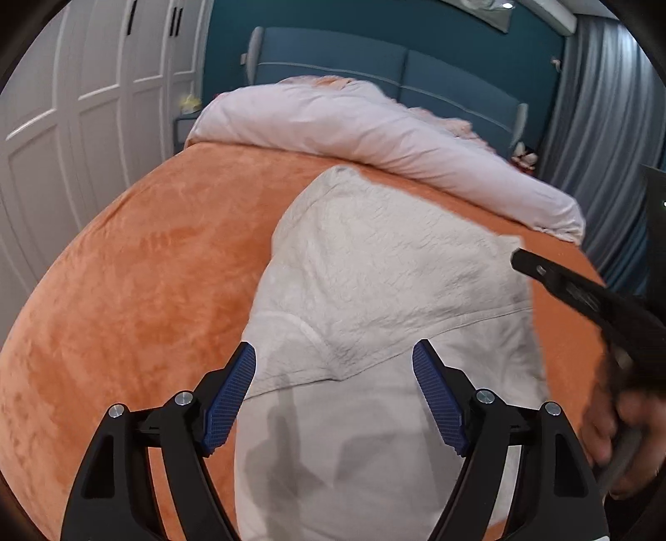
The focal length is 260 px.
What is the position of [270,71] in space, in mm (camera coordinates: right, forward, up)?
(-366, 1101, 1209)

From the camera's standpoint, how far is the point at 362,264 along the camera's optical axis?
0.657 ft

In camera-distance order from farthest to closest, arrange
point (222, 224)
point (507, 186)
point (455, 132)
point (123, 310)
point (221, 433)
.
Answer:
1. point (455, 132)
2. point (507, 186)
3. point (222, 224)
4. point (123, 310)
5. point (221, 433)

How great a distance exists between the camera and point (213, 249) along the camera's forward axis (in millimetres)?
354

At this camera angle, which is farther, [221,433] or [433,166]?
[433,166]

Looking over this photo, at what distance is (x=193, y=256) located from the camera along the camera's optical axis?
1.092 ft

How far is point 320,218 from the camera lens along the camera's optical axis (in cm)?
22.7

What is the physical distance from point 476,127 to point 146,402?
1860 mm

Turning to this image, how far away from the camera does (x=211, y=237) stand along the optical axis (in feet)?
1.217

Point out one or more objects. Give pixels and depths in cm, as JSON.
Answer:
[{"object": "white garment", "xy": [387, 266], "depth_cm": 19.9}, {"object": "orange bedspread", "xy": [146, 271], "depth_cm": 29.4}, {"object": "blue headboard", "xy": [375, 71], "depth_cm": 112.6}, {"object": "rolled pale duvet", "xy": [375, 137], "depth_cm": 66.1}]

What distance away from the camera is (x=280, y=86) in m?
0.658

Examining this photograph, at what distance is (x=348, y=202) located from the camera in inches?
9.08

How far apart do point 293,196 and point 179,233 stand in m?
0.247

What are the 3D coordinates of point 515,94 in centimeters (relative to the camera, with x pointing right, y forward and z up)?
(129.4, 109.9, 130.3)

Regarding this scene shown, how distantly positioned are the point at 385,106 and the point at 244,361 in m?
0.862

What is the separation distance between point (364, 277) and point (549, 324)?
46.2cm

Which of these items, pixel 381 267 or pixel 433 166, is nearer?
pixel 381 267

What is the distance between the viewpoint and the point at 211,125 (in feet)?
2.200
